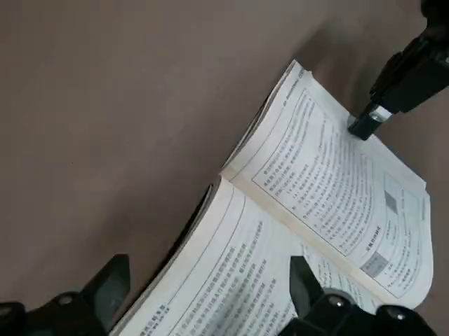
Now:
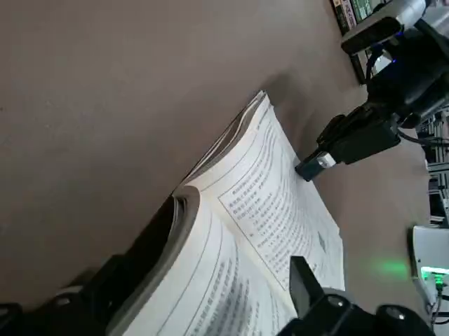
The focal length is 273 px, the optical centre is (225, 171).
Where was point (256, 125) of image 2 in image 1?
[282, 101]
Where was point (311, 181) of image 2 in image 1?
[374, 137]
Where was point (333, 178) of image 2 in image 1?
[409, 126]
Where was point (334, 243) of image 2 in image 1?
[413, 200]
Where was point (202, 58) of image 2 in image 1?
[218, 52]
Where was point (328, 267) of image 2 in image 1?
[402, 227]
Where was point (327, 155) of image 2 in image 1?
[380, 107]
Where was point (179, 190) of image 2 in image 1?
[214, 180]
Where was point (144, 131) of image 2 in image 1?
[175, 138]
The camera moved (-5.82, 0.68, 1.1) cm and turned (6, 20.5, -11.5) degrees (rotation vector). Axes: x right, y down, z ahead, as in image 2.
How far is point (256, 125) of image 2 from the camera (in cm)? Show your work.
In image 1: (282, 101)
Lens distortion: small
Without the rotation = (282, 101) rotated by (-6, -20.5, 11.5) degrees = (193, 134)
Disparity in x = 193 - 256 = -63 px
Pixels from centre = 193 - 225 = -32 px
Depth = (focal length * move right - pixels from centre * move ahead) / disparity = (273 * (-5.82) - (-32) * 1.1) / (-63) = (-1588.86 - (-35.2)) / (-63) = -1553.66 / (-63) = 24.7 cm
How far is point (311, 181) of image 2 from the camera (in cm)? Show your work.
In image 1: (374, 137)
Lens distortion: small
Without the rotation = (374, 137) rotated by (-6, -20.5, 11.5) degrees = (265, 186)
Disparity in x = 265 - 311 = -46 px
Pixels from centre = 265 - 225 = 40 px
Depth = (focal length * move right - pixels from centre * move ahead) / disparity = (273 * (-5.82) - 40 * 1.1) / (-46) = (-1588.86 - 44) / (-46) = -1632.86 / (-46) = 35.5 cm
